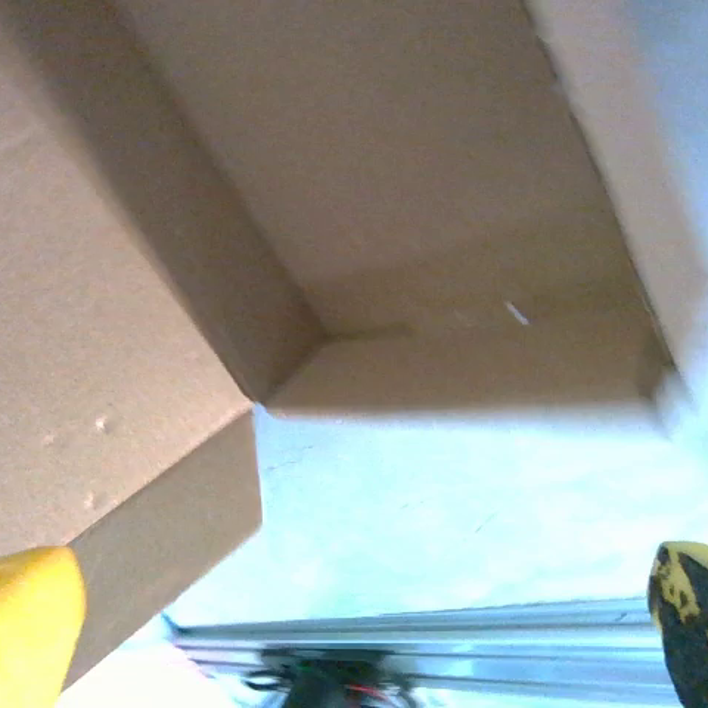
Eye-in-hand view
### Is the box near x=111, y=353 less than 10 centimetres from where the fingers end?
No.

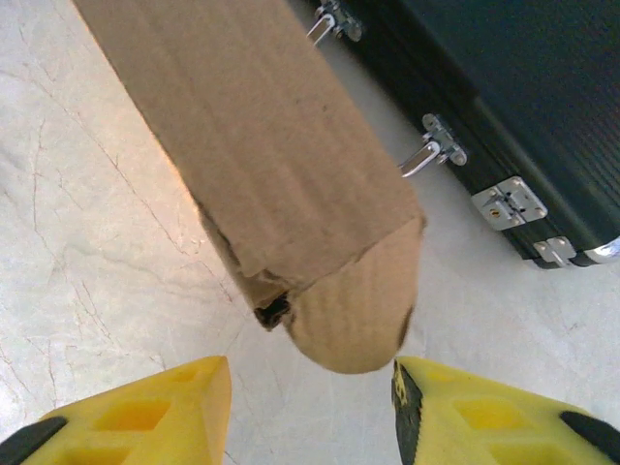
### Is the black case near x=519, y=77 less than 10 centimetres from where the fingers end?
No.

